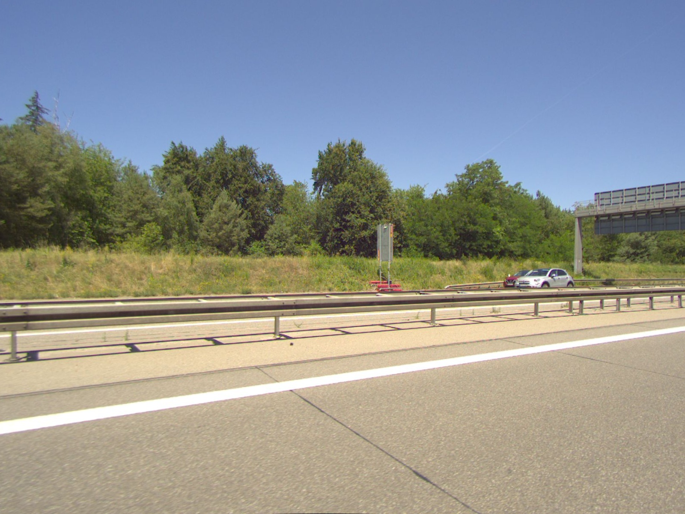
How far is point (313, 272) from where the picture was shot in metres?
31.1

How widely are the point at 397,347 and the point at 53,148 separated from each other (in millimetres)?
44861

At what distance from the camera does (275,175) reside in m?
63.3

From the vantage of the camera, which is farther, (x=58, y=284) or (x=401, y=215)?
(x=401, y=215)

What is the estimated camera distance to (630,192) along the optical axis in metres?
44.7

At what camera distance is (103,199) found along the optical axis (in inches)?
1768

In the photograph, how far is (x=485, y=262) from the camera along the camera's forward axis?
4211 cm

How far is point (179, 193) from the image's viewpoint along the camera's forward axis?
46.9 meters

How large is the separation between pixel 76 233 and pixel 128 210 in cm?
519

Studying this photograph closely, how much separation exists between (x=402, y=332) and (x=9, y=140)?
3787 cm

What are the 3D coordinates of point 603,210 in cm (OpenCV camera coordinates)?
(2885, -493, 4782)

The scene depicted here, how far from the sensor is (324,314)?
10.9 metres

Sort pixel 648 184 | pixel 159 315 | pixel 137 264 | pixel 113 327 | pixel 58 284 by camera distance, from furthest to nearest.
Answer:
pixel 648 184
pixel 137 264
pixel 58 284
pixel 113 327
pixel 159 315

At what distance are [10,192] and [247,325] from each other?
36.5 m

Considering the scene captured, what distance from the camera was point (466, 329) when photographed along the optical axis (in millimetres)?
8532

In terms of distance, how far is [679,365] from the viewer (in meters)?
6.15

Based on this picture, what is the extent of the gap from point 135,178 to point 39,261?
22.8 m

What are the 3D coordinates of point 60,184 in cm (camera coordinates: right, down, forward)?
(-2711, -666, 3950)

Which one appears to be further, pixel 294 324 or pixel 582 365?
pixel 294 324

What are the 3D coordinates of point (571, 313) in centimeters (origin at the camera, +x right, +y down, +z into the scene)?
(627, 148, 1179)

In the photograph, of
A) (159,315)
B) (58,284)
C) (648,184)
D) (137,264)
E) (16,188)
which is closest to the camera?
(159,315)

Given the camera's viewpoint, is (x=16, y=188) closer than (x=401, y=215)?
Yes

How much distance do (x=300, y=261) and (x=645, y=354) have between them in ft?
86.9
